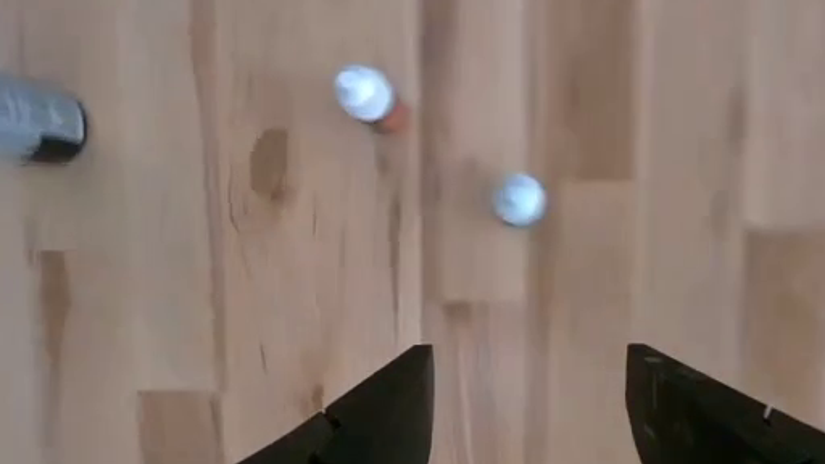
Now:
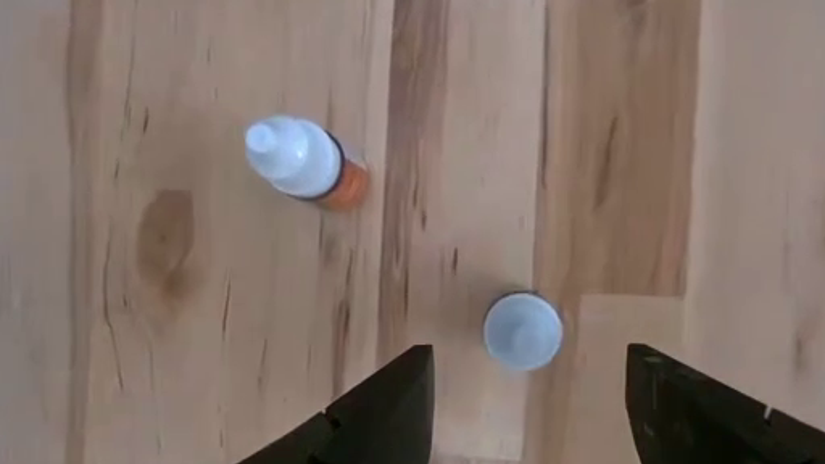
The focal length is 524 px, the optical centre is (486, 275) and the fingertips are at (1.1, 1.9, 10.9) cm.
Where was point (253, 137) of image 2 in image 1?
[342, 77]
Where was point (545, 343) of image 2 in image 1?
[538, 204]
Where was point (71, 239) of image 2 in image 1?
[204, 167]
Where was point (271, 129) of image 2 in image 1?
[353, 72]
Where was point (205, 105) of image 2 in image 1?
[291, 65]
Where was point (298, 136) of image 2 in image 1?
[369, 76]
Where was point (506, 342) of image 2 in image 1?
[508, 200]
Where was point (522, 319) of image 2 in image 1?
[517, 185]
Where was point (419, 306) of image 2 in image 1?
[449, 199]
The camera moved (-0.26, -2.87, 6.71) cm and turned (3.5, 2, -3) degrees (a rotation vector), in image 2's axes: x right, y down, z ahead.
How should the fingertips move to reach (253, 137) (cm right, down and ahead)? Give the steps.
Same point in image 1: (342, 77)
Lens distortion: small
Corrected for the turn = (342, 77) rotated by (-3.5, -2, 3) degrees = (335, 103)
Disparity in x = 335 - 253 = 82 px
Pixels from centre = 335 - 486 = -151 px
Depth = (focal length × move right - pixels from centre × move ahead) / disparity = (524 × (-0.26) - (-151) × 6.71) / 82 = (-136.24 - (-1013.21)) / 82 = 876.97 / 82 = 10.7 cm
Right of the camera = (x - centre x) × depth / focal length = (253 - 486) × 10.7 / 524 = -4.8 cm
Down from the camera = (y - centre y) × depth / focal length = (137 - 275) × 10.7 / 524 = -2.8 cm
Offset = (right, down, depth) - fingertips = (-4.8, -2.8, 10.7) - (1.1, 1.9, 10.9) = (-5.9, -4.7, -0.2) cm
If I closed now, would that point be between the fingertips? no
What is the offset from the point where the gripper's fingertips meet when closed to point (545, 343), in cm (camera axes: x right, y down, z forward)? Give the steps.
Same point in image 1: (538, 204)
Lens distortion: small
Corrected for the turn = (538, 204) rotated by (-3.5, -2, 3) degrees = (522, 239)
Disparity in y = 239 - 343 = -104 px
Pixels from centre = 239 - 275 = -36 px
Depth = (focal length × move down - pixels from centre × move ahead) / disparity = (524 × (-2.87) - (-36) × 6.71) / (-104) = (-1503.88 - (-241.56)) / (-104) = -1262.32 / (-104) = 12.1 cm
Right of the camera = (x - centre x) × depth / focal length = (545 - 486) × 12.1 / 524 = 1.4 cm
Down from the camera = (y - centre y) × depth / focal length = (343 - 275) × 12.1 / 524 = 1.6 cm
Offset = (right, down, depth) - fingertips = (1.4, 1.6, 12.1) - (1.1, 1.9, 10.9) = (0.3, -0.3, 1.2) cm
If I closed now, would that point be between the fingertips? maybe
